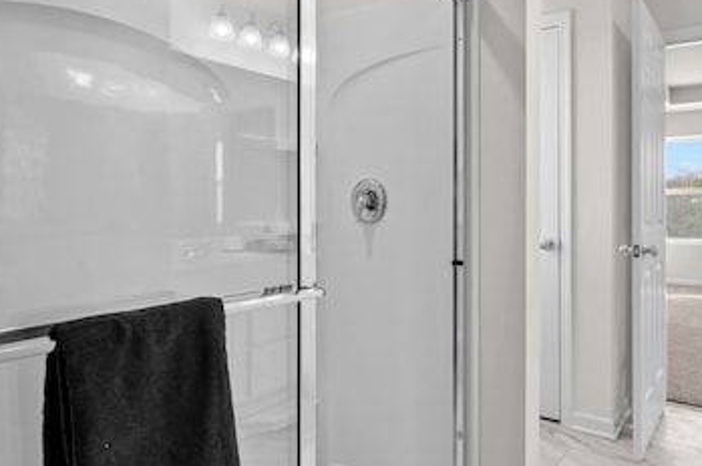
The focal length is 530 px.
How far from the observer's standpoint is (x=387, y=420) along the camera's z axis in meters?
1.99

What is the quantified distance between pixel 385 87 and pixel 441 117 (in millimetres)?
236

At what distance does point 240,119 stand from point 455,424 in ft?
3.89

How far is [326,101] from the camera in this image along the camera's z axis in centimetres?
176

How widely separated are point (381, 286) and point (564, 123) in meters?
1.39

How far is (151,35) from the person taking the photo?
5.06ft

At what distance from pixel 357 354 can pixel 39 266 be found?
1.01m

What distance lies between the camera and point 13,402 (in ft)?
4.98

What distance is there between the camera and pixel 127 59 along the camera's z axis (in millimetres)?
1522

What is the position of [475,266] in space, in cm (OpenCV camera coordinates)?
(42, 11, 174)

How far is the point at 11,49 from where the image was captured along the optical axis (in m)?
1.40

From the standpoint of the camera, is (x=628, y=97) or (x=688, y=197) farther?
(x=688, y=197)

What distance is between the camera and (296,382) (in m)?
1.32

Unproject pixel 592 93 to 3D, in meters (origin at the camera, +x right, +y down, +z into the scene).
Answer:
(1.23, -0.71, 2.52)

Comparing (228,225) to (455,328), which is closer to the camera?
(228,225)

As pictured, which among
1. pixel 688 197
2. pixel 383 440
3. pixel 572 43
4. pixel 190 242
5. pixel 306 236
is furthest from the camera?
pixel 688 197

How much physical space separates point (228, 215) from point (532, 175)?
93cm

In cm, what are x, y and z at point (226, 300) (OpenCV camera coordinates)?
(-25, 14, 120)

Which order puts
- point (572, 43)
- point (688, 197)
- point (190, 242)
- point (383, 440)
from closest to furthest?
point (190, 242), point (383, 440), point (572, 43), point (688, 197)

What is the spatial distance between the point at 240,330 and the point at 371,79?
0.93 meters

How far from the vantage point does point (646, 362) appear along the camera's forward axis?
87.8 inches

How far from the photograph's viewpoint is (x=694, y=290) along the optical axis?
20.7 feet

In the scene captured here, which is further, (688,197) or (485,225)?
(688,197)
